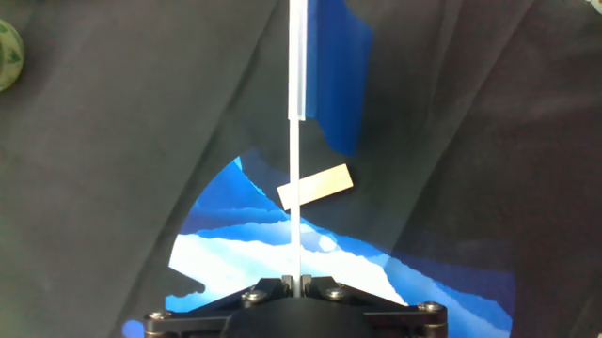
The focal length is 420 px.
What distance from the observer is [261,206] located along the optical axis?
44.0 centimetres

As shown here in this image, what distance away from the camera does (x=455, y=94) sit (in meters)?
0.449

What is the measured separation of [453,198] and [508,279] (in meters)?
0.100

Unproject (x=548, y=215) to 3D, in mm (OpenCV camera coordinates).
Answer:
(255, 52, 445)

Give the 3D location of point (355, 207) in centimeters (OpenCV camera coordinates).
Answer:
(5.3, 4.4, 44.2)

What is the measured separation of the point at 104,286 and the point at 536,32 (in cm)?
52.2

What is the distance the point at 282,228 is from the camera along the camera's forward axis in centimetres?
43.9

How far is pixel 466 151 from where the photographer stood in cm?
44.7

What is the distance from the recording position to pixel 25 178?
1.424 feet

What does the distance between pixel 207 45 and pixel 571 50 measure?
1.266 ft

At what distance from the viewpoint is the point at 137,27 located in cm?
44.3

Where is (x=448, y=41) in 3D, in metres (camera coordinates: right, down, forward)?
(0.153, -0.131, 0.451)

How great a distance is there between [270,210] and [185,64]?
176 mm

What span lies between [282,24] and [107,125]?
0.209 metres

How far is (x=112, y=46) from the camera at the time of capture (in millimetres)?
442

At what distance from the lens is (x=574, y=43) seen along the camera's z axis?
455 mm

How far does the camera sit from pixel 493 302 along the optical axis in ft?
1.445
